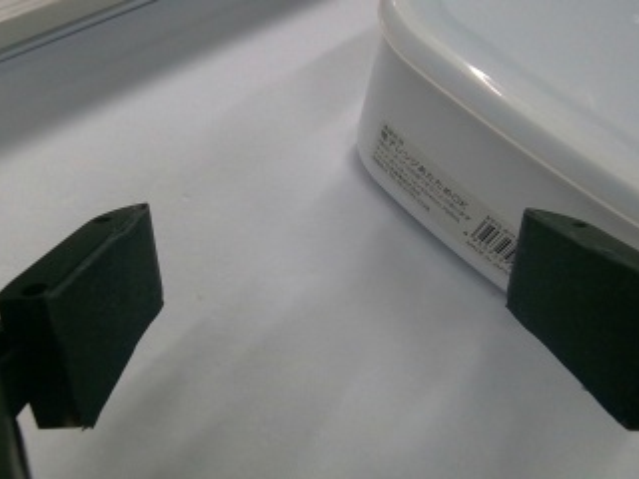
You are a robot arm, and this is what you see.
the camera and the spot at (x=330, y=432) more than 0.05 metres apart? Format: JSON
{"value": true}
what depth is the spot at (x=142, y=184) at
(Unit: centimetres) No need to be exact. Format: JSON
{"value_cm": 15}
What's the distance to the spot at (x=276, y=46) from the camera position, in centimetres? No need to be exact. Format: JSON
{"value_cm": 20}
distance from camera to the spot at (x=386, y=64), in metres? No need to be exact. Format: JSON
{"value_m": 0.13}
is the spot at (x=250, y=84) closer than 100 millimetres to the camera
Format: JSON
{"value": false}
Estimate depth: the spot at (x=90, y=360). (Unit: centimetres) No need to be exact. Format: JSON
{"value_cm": 7}
